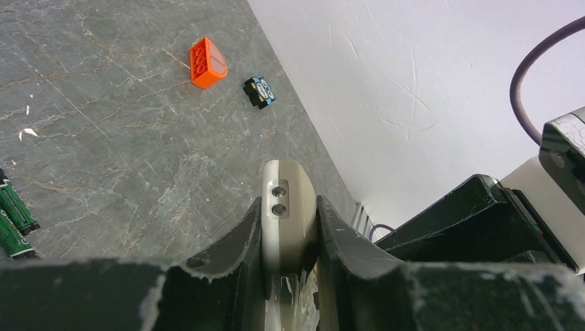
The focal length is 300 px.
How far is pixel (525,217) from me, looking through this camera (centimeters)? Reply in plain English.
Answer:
From where the picture was taken, pixel (525,217) is about 15.4 cm away.
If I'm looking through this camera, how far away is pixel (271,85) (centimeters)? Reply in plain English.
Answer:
The depth of pixel (271,85) is 61.8 cm.
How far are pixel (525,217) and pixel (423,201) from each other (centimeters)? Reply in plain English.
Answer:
The distance of pixel (525,217) from pixel (423,201) is about 63.5 cm.
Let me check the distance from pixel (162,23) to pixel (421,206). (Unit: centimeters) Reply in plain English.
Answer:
A string stretched from pixel (162,23) to pixel (421,206) would measure 68.4 cm.
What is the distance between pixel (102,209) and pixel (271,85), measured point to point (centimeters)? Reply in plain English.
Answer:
As the crow flies, pixel (102,209) to pixel (271,85) is 45.2 cm.
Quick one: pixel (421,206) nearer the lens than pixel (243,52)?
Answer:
No.
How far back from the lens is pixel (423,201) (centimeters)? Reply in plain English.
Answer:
From the lens, pixel (423,201) is about 75.3 cm away.
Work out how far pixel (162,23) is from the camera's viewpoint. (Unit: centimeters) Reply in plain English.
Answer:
Along the camera's viewing axis, pixel (162,23) is 38.6 cm out.
